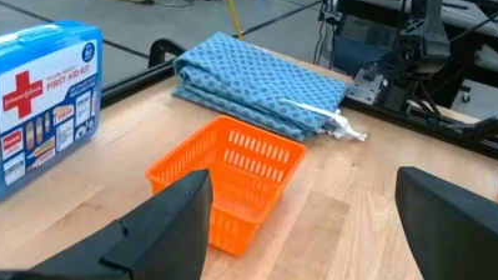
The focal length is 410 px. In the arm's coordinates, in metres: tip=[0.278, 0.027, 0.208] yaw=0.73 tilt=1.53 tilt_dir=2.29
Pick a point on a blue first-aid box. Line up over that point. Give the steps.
Blue first-aid box: at (23, 106)
Where the gripper would land: below the picture
Error right in the picture ≈ -0.200 m
Error up in the picture ≈ 0.229 m
Picture right, in the arm's axes = (cos(yaw), sin(yaw)) = (cos(0.73), sin(0.73)) = (0.745, 0.667)
Picture up, in the arm's axes = (-sin(yaw), cos(yaw)) = (-0.667, 0.745)
Move = error right × picture right + error up × picture up = -0.200 × (0.745, 0.667) + 0.229 × (-0.667, 0.745) = (-0.302, 0.037) m
New position = tip + move = (0.278, 0.027) + (-0.302, 0.037) = (-0.024, 0.064) m
Length of the move = √((-0.302)² + 0.037²) = 0.304 m
Lined up already (within 0.02 m)? 0.304 ≥ 0.02, so no
